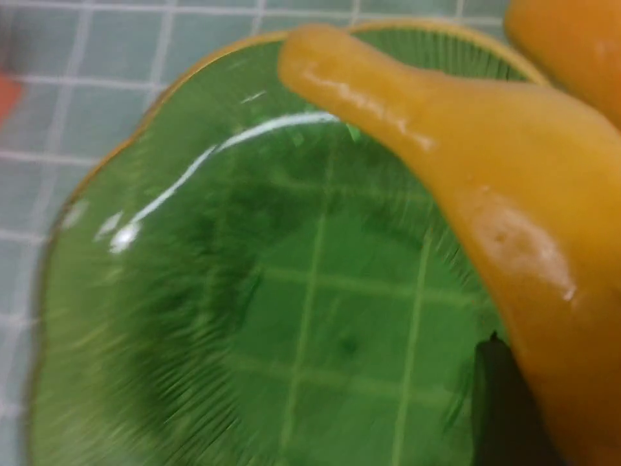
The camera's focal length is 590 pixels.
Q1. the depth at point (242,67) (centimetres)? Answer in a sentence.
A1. Point (242,67) is at a depth of 25.3 cm.

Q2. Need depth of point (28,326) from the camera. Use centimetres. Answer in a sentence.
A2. The depth of point (28,326) is 30.6 cm.

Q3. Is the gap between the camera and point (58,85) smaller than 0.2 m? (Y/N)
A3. N

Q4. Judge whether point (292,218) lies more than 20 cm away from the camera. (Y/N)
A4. Y

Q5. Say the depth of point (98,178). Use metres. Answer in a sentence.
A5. Point (98,178) lies at roughly 0.263 m from the camera.

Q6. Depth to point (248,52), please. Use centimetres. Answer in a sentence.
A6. Point (248,52) sits 25.2 cm from the camera.

